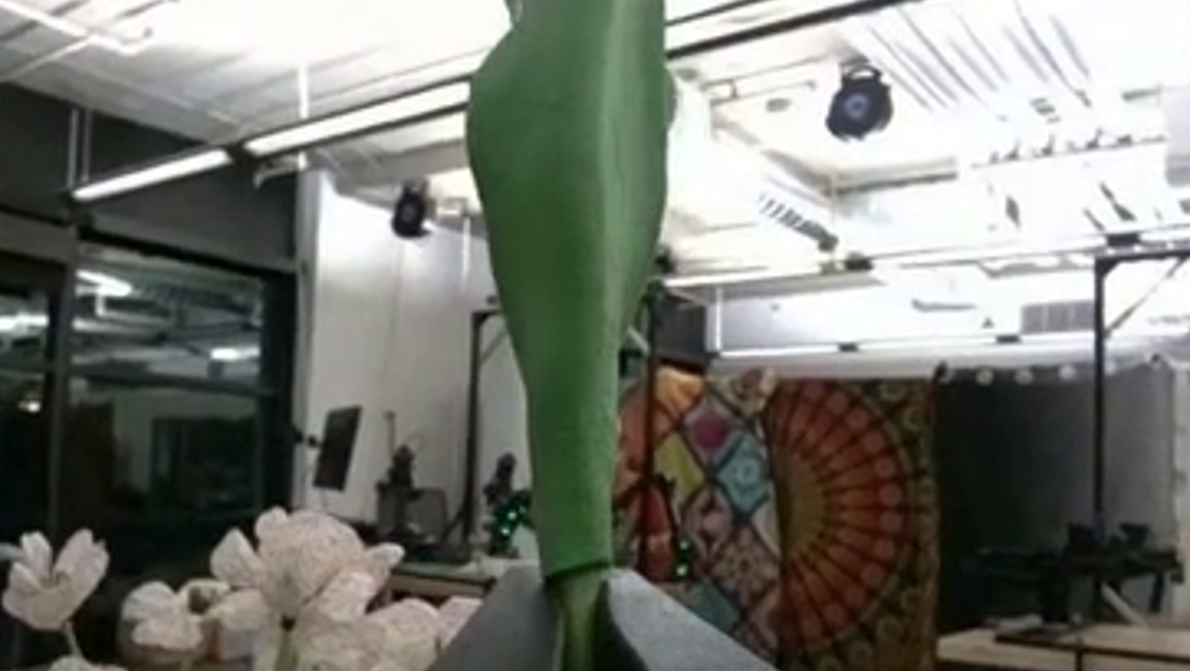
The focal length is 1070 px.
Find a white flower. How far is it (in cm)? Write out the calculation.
Pixel: (47, 600)
Opposite edges: (8, 580), (100, 580)
Span in the image = 100 - 8 = 92 px
Actual span ~ 2.1 cm
Distance from the camera = focal length * actual span / span in the image = 1070 * 2.1 / 92 = 24.4 cm
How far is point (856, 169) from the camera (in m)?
4.867
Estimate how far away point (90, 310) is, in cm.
472.8
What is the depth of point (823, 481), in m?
4.719
